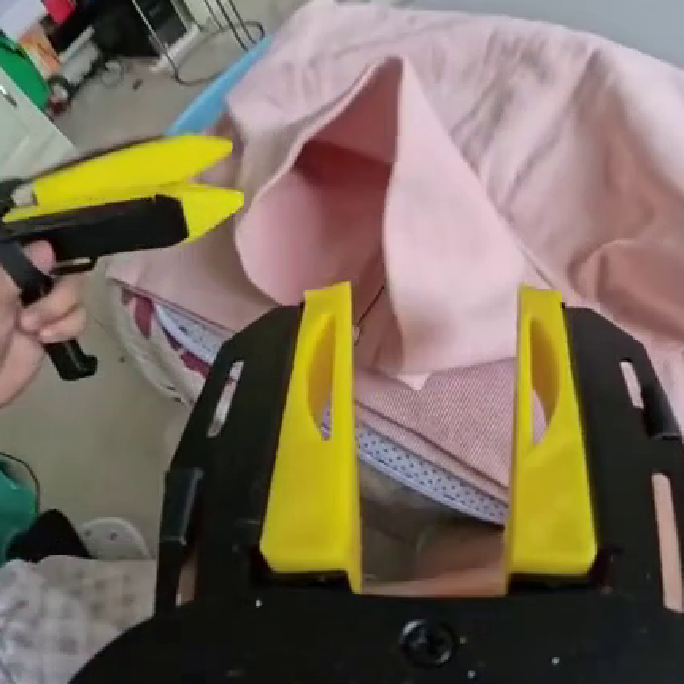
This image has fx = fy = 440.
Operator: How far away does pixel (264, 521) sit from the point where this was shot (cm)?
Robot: 7.0 cm
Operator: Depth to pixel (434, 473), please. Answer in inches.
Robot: 10.3 in
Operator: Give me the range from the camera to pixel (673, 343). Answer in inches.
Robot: 8.7 in
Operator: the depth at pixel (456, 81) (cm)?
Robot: 31.0 cm
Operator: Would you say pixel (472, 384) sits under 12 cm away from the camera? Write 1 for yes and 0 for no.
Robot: 0
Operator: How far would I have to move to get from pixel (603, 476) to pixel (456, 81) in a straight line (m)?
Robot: 0.343 m
